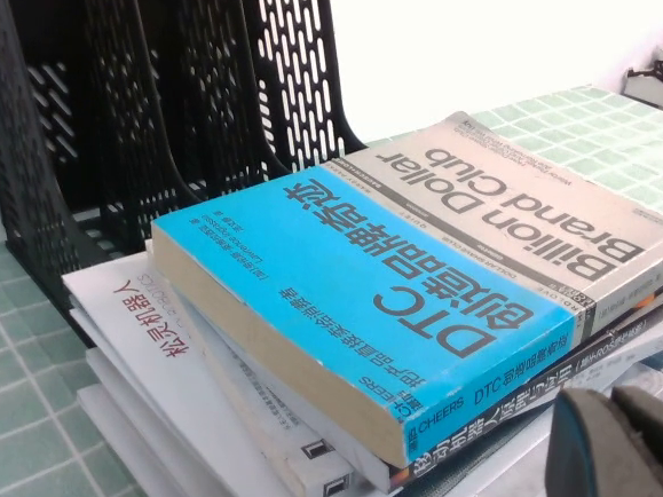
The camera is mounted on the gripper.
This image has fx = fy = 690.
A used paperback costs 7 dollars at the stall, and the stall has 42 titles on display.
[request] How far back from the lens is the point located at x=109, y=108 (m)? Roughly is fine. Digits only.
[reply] 0.56
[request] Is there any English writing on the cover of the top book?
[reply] Yes, there is.
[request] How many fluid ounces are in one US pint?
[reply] There are 16 US fluid ounces in one US pint.
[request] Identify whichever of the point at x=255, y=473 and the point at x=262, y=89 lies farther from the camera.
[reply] point at x=262, y=89
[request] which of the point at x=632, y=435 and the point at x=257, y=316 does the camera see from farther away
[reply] point at x=257, y=316
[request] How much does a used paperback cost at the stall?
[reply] A used paperback costs 7 dollars.
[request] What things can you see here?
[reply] There is a stack of books and papers, a black slotted rack, a green tiled-pattern surface and part of a dark gripper at the edge.
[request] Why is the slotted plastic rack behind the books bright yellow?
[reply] The slotted rack is actually black, not yellow.
